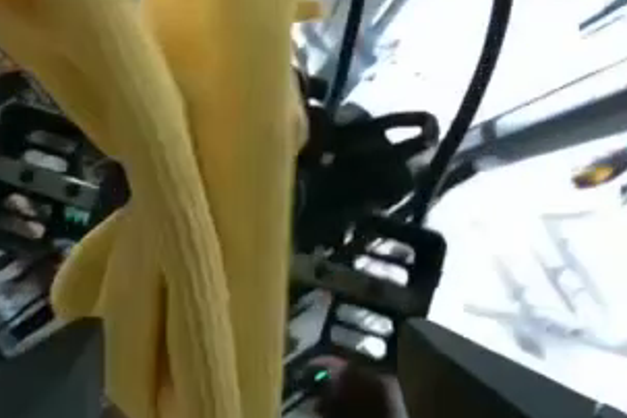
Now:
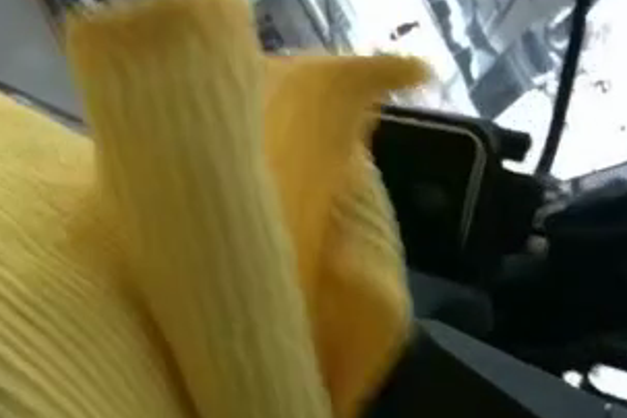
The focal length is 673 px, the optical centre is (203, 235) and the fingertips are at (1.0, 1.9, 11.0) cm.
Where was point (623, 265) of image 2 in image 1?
[372, 166]
